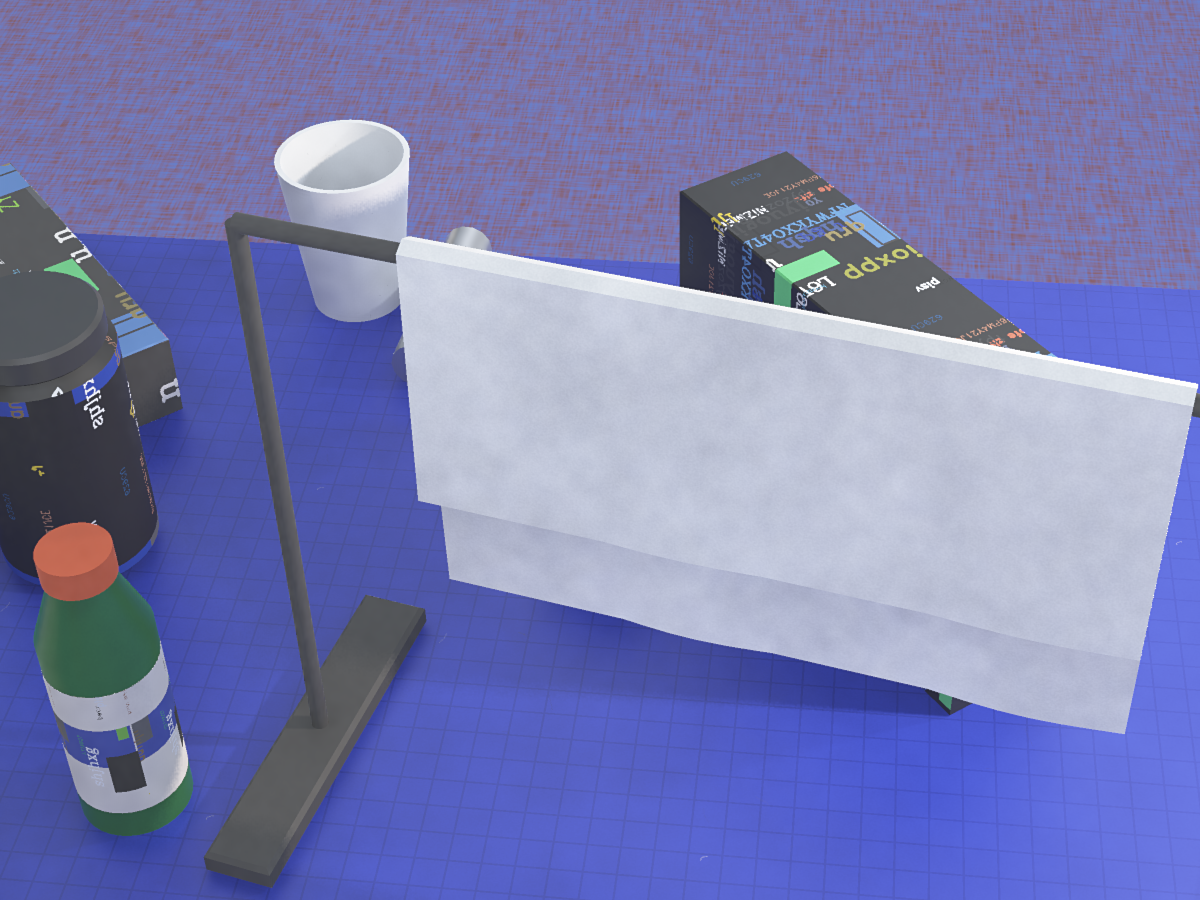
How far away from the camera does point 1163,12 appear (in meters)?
2.81

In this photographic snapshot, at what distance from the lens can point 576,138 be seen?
2.61 m

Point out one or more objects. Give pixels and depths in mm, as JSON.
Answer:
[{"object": "cup", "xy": [348, 210], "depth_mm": 1074}, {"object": "bottle", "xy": [108, 685], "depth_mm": 808}]

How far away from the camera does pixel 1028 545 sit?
2.242 ft

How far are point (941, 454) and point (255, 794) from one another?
1.151 ft

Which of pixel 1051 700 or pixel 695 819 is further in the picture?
pixel 695 819

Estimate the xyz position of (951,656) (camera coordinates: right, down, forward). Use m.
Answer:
(0.128, 0.075, 0.754)

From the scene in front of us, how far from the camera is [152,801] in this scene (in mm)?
857

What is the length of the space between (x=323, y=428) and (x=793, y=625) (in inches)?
14.62

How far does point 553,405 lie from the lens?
2.357 ft

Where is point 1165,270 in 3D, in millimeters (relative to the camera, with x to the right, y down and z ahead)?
(647, -205, 2363)

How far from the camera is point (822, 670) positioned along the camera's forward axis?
36.52 inches

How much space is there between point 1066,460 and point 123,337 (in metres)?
0.56

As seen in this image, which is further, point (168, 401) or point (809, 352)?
point (168, 401)

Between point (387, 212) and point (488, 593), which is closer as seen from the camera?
point (488, 593)

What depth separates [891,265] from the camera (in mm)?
892

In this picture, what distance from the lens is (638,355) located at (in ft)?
2.27

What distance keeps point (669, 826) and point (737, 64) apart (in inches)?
78.52
